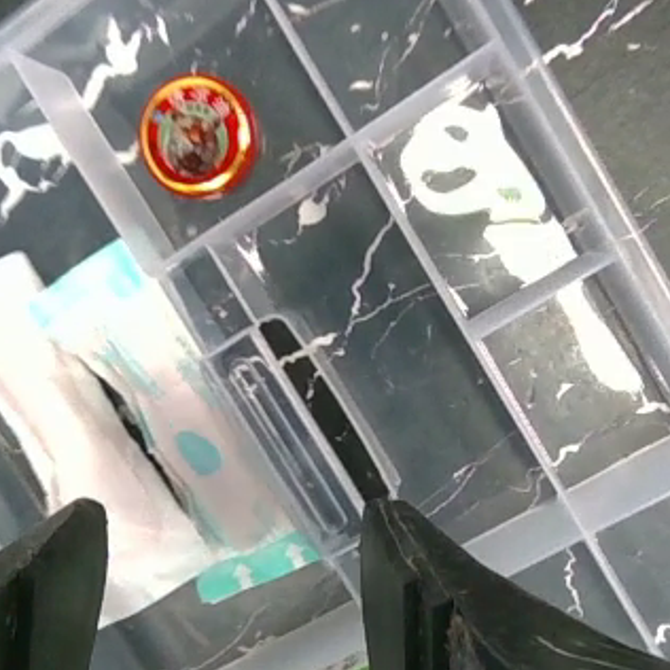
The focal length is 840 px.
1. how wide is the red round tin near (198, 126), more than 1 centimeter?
yes
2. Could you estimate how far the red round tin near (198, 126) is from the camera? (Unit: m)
Looks like 0.178 meters.
